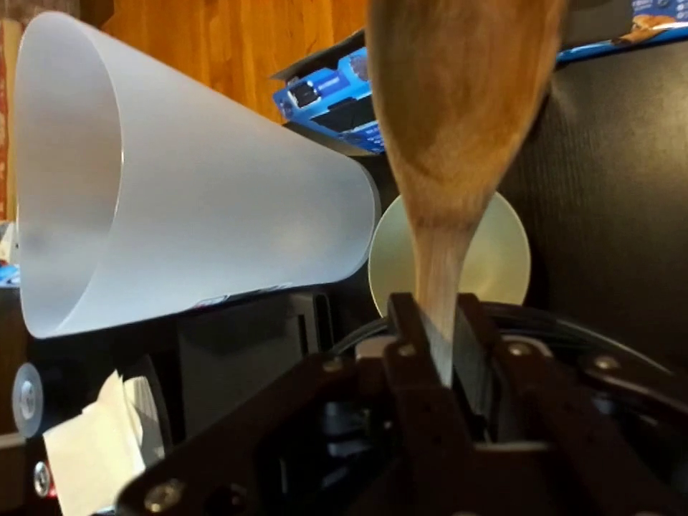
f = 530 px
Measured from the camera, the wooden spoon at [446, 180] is 15 centimetres away.
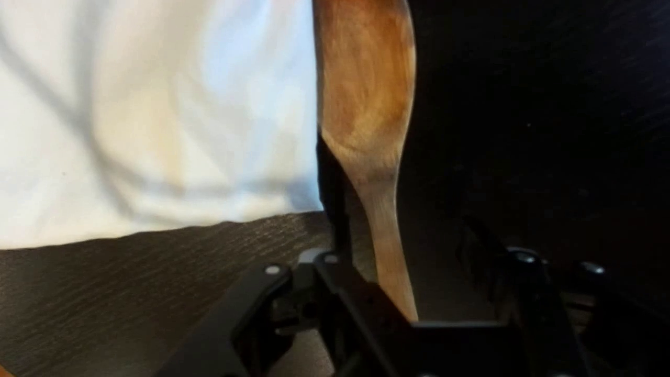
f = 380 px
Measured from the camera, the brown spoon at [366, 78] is 15 centimetres away.
